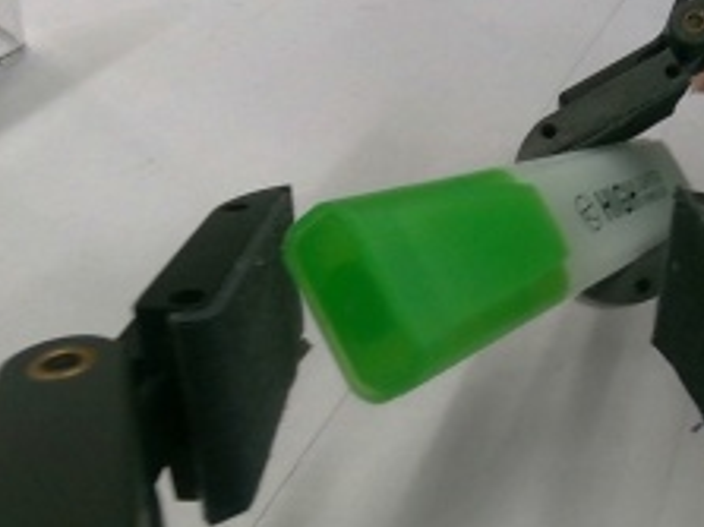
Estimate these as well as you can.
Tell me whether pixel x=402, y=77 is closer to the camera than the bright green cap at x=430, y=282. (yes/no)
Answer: No
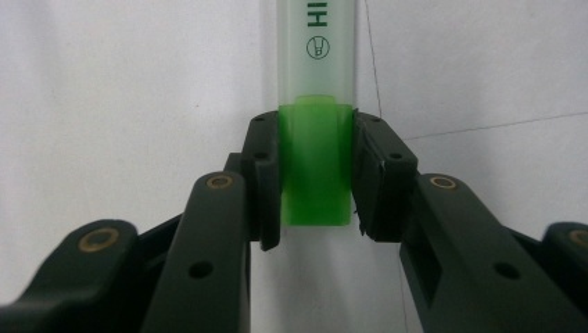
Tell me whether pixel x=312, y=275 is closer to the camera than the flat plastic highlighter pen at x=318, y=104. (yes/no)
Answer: No
